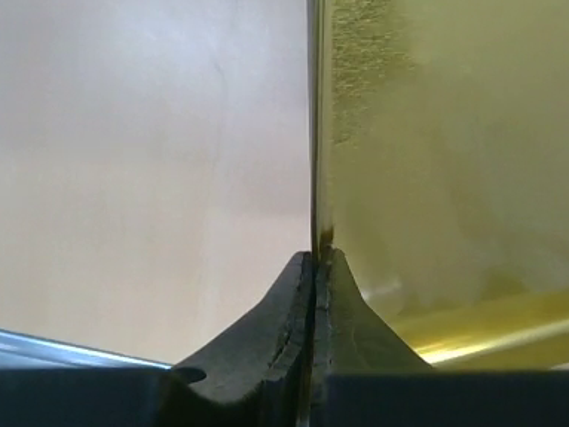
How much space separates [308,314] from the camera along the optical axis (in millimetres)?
104

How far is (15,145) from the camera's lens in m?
0.323

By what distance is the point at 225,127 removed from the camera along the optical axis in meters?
0.306

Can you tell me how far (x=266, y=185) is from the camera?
0.321 meters

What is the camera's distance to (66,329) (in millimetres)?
386

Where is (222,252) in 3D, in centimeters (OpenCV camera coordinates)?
(-3.5, 2.2, 34.6)

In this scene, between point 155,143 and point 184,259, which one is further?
point 184,259

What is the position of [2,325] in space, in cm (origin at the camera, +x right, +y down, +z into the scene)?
(-17.7, 7.0, 38.9)

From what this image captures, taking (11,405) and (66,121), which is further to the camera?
(66,121)

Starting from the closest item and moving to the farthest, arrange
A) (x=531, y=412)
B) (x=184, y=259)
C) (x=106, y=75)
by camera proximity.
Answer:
(x=531, y=412) → (x=106, y=75) → (x=184, y=259)

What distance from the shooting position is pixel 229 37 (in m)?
0.282

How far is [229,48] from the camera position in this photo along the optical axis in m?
0.285

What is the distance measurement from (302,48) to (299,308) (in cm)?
20.1

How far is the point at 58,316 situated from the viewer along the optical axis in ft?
1.251

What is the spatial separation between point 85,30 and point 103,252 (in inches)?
5.06

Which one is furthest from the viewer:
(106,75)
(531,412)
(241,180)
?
(241,180)

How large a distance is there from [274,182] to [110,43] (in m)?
0.107

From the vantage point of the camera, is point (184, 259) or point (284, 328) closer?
point (284, 328)

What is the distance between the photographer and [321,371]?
0.254ft

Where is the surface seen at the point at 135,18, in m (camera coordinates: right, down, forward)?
(-0.070, -0.093, 0.282)

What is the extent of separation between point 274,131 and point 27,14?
13.0 cm

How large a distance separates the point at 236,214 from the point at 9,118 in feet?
0.418

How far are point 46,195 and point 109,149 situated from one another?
0.049 m
